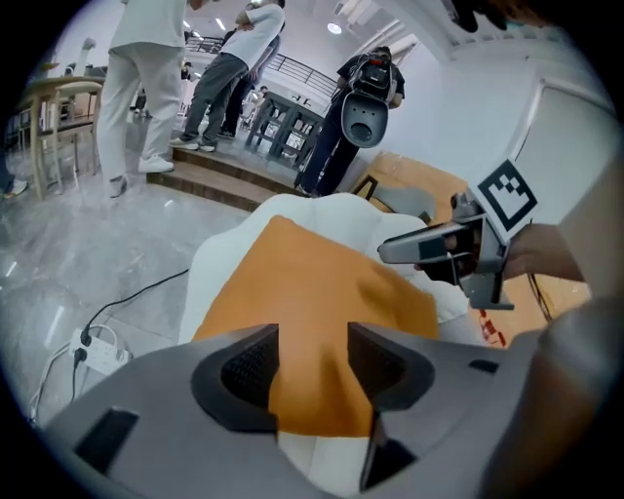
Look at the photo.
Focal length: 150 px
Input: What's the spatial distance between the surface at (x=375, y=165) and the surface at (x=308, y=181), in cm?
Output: around 77.9cm
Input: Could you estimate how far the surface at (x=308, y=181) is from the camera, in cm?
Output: around 134.6cm
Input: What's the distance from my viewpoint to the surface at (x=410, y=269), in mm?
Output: around 429mm
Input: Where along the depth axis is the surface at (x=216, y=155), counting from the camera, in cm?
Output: around 105.8cm
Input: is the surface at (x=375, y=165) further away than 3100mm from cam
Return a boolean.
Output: false
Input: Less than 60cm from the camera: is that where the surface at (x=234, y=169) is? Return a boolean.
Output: false
